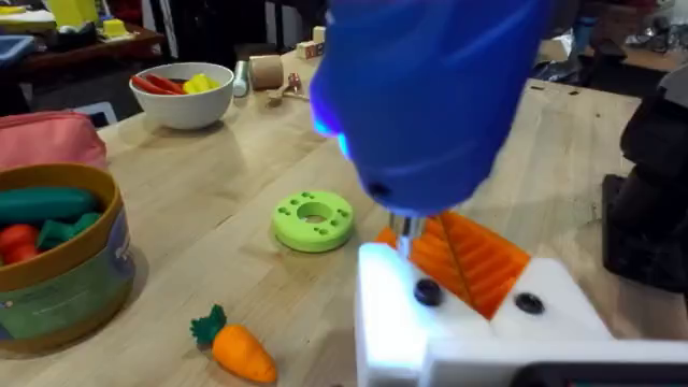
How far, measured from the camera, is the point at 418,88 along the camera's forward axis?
72 millimetres

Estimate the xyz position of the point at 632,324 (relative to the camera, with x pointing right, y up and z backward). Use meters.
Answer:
(0.258, -0.112, -0.347)

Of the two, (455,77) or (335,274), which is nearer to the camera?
(455,77)

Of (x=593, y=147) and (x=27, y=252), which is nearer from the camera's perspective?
(x=27, y=252)

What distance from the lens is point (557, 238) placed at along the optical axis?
43.8 centimetres

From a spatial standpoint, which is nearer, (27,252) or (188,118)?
(27,252)

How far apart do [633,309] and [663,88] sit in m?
0.20

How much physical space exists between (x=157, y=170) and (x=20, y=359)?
0.27 meters

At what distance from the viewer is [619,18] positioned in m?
1.72

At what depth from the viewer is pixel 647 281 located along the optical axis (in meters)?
0.38

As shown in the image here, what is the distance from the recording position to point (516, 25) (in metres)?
0.07

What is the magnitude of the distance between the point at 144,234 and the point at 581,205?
0.52 meters

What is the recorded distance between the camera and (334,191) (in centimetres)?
49.2

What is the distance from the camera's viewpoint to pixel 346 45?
0.246ft

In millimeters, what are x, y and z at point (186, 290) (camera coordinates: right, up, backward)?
(-141, -85, -357)

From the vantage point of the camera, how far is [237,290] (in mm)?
359

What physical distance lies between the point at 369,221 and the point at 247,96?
1.360 feet

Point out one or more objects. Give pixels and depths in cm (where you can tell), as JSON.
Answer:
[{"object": "bucket", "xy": [54, 270], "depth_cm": 26.3}, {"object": "white holder", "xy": [473, 324]}, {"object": "green disc", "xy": [313, 218], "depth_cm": 44.1}, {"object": "tiny vegetable", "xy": [231, 346], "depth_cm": 28.5}]
